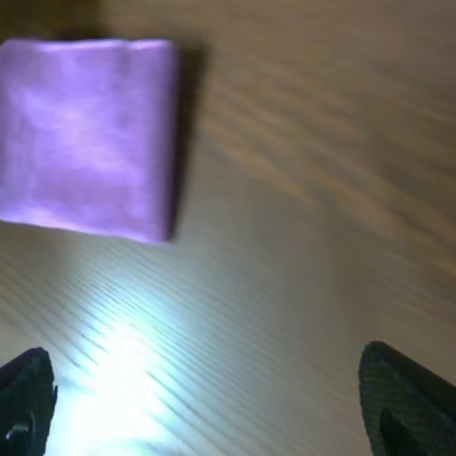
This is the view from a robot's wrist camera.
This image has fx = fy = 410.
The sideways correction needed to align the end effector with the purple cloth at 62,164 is 8.9cm left.
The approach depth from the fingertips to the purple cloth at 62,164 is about 18.7cm.
